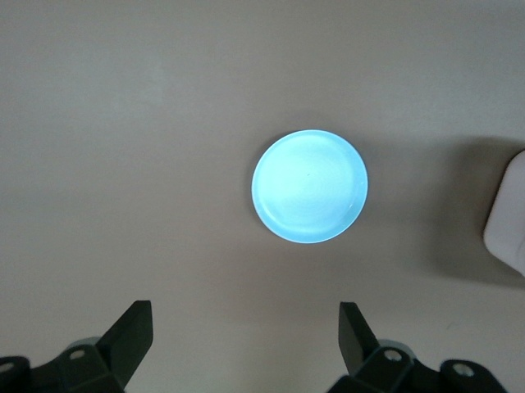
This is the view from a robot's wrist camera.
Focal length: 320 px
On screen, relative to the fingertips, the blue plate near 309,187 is higher.
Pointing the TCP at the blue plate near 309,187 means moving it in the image up.
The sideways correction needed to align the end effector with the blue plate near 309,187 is 8.3 centimeters to the right.
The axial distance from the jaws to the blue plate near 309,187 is 36.4 centimeters.
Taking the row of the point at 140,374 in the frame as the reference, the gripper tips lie above it.
